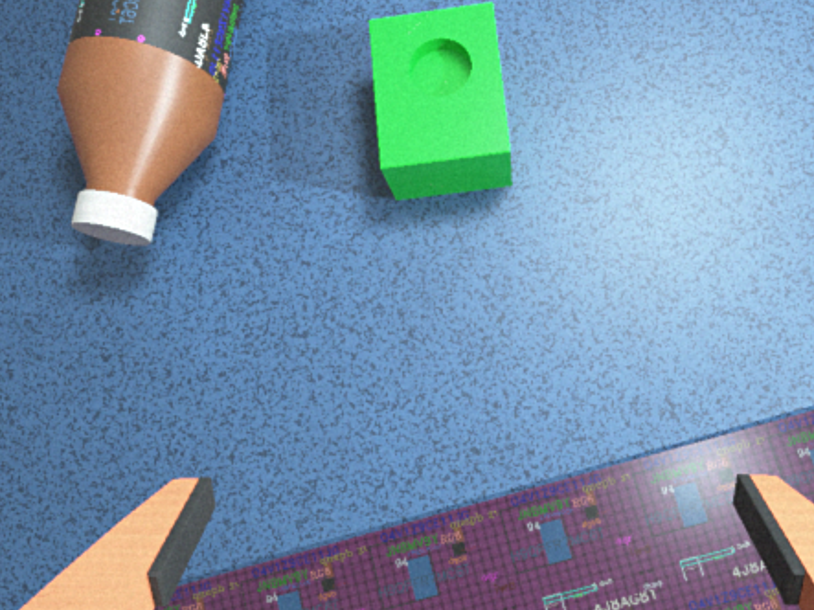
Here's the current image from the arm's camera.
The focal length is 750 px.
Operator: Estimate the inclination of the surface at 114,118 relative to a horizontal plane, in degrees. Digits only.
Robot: 31
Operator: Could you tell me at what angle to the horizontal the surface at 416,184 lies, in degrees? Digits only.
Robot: 90
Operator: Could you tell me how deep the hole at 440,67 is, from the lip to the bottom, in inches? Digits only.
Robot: 0.3
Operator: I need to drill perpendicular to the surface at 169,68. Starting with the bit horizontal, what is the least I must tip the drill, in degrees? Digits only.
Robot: 45
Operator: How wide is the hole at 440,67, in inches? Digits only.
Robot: 1.0
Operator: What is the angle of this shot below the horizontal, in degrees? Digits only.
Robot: 75
